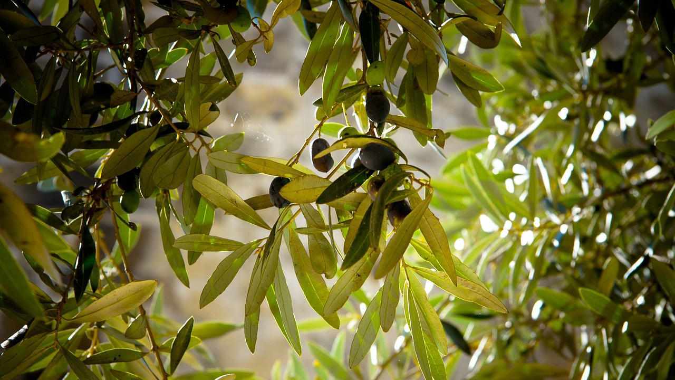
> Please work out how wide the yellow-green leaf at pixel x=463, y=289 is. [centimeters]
1 cm
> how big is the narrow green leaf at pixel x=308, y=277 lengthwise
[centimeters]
6 cm
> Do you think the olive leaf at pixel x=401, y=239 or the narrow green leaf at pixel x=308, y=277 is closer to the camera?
the olive leaf
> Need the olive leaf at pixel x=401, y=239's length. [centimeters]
5 cm
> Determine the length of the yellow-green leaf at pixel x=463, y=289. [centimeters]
5 cm
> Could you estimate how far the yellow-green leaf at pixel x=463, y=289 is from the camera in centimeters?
44 cm
